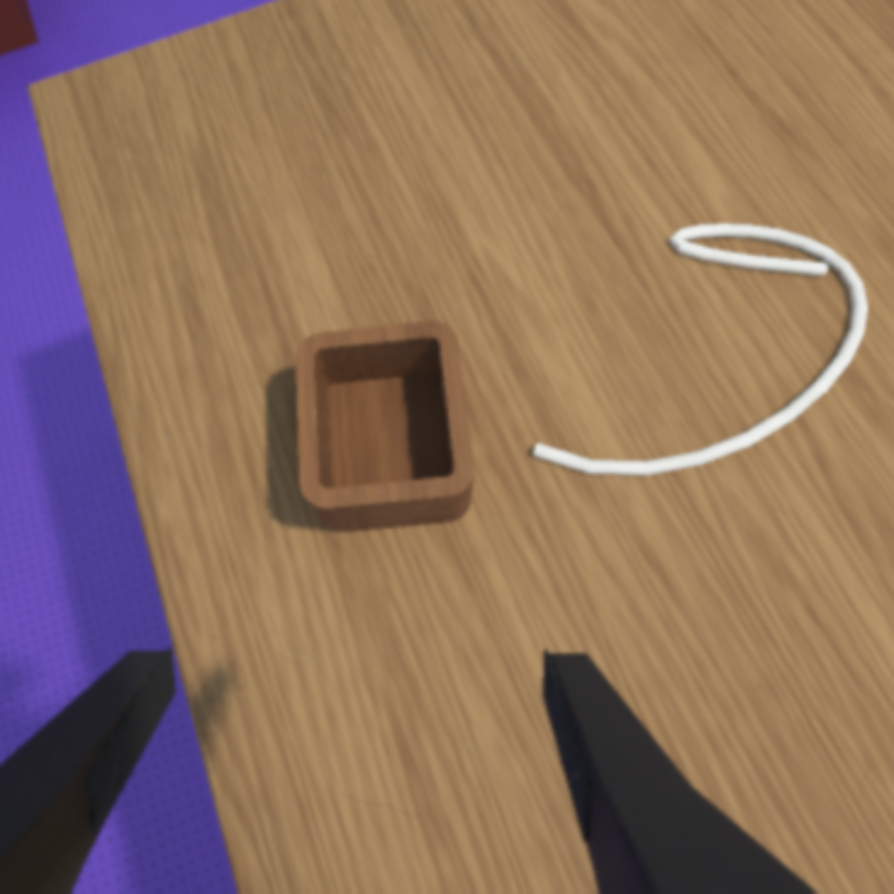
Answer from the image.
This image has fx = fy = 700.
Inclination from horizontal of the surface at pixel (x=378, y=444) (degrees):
0
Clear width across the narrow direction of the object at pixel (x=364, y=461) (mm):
60
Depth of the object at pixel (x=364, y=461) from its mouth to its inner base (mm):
41
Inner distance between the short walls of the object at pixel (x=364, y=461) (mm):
69
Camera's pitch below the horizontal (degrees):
71
